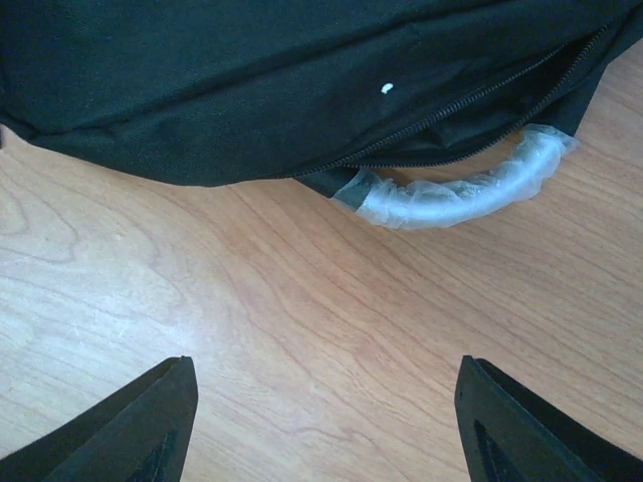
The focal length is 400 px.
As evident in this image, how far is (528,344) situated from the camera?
0.19 m

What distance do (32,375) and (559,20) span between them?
0.28 metres

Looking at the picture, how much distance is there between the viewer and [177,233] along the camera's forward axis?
0.648 ft

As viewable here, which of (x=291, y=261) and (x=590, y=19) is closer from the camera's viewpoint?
(x=590, y=19)

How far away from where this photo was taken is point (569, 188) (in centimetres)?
19.4

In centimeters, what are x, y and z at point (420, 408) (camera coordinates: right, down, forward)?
(4.9, 8.4, 19.5)

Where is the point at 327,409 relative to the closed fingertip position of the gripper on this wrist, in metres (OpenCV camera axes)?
(0.001, 0.050, 0.100)

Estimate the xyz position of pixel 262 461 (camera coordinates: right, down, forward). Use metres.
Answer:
(-0.030, 0.111, 0.196)

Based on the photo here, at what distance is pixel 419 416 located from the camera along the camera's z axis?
19.5 cm

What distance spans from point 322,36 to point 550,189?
0.14 meters

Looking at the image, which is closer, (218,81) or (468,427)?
(468,427)

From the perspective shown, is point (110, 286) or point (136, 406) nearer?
point (136, 406)

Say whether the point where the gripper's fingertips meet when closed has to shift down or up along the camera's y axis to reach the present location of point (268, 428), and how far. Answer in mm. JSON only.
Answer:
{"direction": "down", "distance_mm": 60}

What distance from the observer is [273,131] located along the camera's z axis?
0.14 meters

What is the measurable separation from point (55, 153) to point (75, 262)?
57 millimetres

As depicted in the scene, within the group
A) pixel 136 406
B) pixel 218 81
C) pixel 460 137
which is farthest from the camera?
pixel 460 137

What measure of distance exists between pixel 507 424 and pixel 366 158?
118 mm

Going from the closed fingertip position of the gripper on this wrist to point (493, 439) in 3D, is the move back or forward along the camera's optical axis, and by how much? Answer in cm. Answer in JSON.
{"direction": "back", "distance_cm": 2.1}

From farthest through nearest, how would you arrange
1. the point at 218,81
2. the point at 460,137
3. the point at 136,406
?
the point at 460,137
the point at 218,81
the point at 136,406

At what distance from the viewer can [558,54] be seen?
16.2 cm

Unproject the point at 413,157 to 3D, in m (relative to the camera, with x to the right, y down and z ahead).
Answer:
(0.040, -0.036, 0.171)

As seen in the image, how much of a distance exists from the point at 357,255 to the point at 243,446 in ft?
0.37

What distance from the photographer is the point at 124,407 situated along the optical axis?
6.7cm

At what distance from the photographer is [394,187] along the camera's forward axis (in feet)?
0.59

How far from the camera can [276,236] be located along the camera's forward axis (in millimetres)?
197

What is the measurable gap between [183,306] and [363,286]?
9.1 cm

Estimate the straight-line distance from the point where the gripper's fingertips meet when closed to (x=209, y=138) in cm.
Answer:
8.9
